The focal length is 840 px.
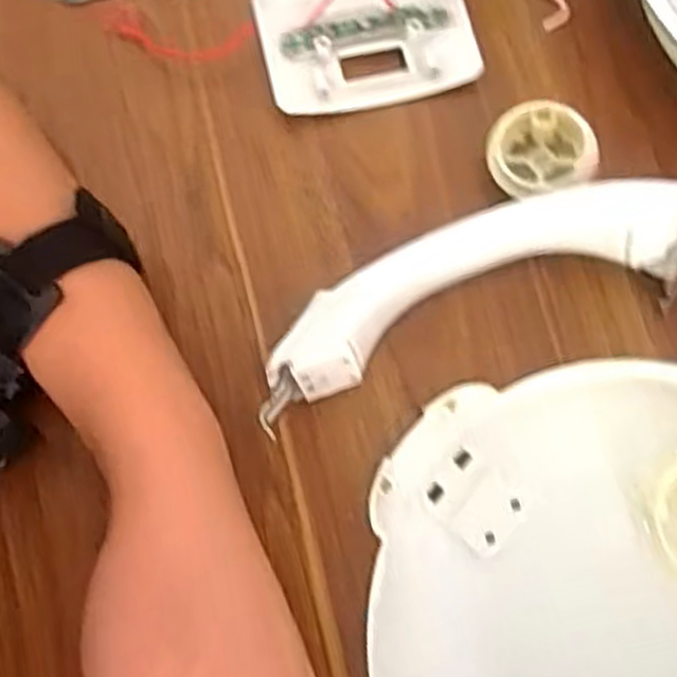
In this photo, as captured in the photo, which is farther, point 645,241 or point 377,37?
point 377,37

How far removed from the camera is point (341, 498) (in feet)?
1.186

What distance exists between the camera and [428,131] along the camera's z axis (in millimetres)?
395

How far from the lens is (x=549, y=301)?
0.375 m

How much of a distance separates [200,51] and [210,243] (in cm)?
9.5

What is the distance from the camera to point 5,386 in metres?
0.336

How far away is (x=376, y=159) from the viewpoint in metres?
0.394

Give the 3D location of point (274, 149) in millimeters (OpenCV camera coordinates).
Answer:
(-30, -91, 394)

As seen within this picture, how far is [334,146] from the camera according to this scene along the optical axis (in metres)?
0.394

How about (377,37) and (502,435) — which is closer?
(502,435)

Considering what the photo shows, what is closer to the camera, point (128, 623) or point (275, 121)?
point (128, 623)

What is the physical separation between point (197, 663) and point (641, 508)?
0.186 m

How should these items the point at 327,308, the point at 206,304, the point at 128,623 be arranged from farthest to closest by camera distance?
the point at 206,304 → the point at 327,308 → the point at 128,623

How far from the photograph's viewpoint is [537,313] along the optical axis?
1.228ft

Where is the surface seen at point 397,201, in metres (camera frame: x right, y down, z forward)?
(0.028, -0.066, 0.392)

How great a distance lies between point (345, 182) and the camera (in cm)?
39.3

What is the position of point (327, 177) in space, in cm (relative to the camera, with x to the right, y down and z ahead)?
(-0.5, -7.7, 39.3)

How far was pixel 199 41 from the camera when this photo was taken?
1.306 feet

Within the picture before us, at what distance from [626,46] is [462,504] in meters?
0.236

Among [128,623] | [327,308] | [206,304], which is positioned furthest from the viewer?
[206,304]

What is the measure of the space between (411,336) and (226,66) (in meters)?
0.156

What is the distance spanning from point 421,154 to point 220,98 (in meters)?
0.099

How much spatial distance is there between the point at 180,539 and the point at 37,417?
0.354ft
